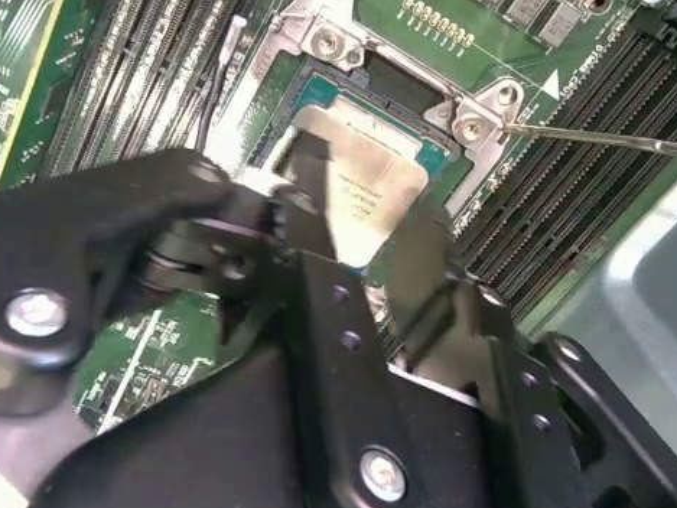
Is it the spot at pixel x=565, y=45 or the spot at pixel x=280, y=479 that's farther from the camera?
The spot at pixel x=565, y=45

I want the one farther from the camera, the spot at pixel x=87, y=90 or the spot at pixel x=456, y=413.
The spot at pixel x=87, y=90

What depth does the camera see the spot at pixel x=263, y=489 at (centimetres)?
6.5 cm

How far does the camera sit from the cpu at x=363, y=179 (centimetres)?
16.5 cm

